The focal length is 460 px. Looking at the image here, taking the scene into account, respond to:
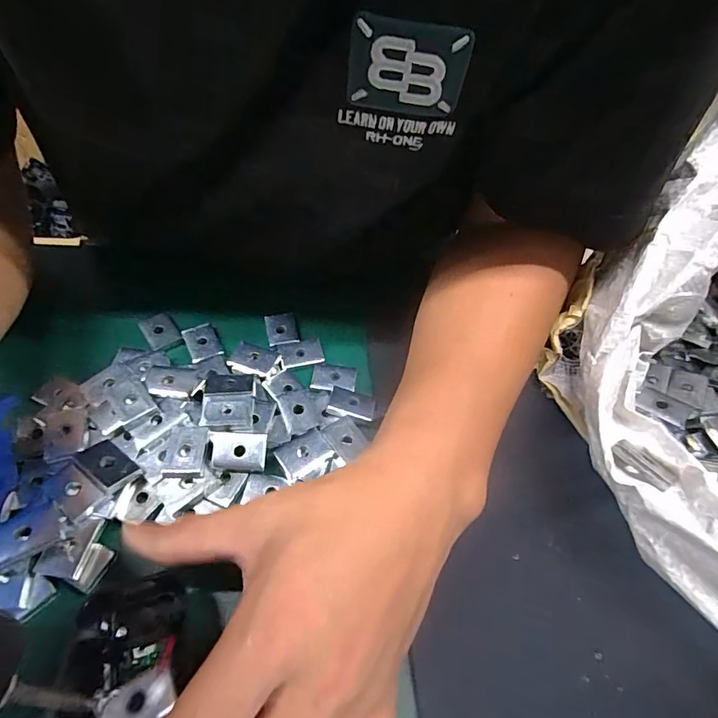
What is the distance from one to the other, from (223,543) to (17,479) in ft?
0.43

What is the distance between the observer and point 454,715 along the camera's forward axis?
18.8cm

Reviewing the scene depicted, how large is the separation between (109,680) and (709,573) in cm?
25.4

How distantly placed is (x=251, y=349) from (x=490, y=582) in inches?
7.40

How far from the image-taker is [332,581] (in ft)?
0.52

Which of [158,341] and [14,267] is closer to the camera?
[14,267]

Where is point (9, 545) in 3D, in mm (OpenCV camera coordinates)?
(-155, 83, 204)

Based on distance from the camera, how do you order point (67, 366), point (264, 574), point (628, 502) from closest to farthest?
point (264, 574) < point (628, 502) < point (67, 366)

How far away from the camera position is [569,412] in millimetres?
276

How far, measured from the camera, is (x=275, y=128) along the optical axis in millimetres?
206

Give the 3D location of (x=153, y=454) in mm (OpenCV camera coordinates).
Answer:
(-109, 51, 242)

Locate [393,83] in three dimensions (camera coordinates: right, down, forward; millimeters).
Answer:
(13, -108, 180)

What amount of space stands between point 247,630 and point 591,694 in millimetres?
153

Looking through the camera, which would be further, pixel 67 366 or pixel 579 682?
pixel 67 366

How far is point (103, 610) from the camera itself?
195 mm

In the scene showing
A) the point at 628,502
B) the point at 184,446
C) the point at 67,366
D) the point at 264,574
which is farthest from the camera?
the point at 67,366

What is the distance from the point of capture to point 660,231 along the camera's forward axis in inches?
9.49

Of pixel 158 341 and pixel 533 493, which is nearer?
pixel 533 493

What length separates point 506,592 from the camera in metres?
0.22

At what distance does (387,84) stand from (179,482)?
208 millimetres

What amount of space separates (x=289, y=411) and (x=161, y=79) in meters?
0.17

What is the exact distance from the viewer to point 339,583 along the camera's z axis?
6.30 inches

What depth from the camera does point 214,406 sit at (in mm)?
255
